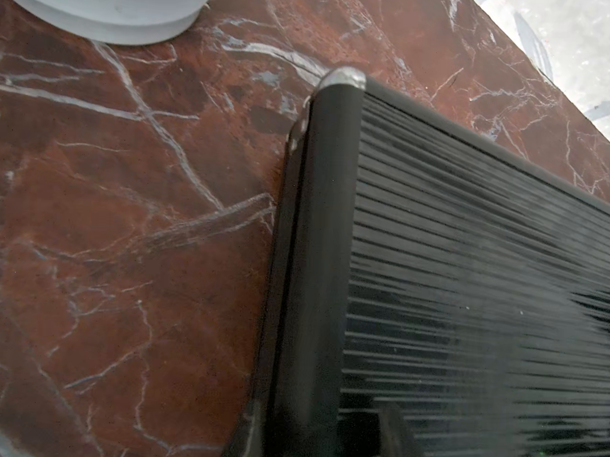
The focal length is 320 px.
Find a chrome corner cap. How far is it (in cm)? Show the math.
Position in the image: (346, 75)
Edge pixels: (321, 79), (365, 77)
Apparent span = √((365 - 321)² + (79 - 77)²) = 44 px
Physical span ≈ 1.7 cm
Depth = focal length · physical span / apparent span = 320 · 1.7 / 44 = 12.4 cm
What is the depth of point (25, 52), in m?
0.129
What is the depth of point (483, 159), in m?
0.155
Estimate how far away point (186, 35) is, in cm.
16.3
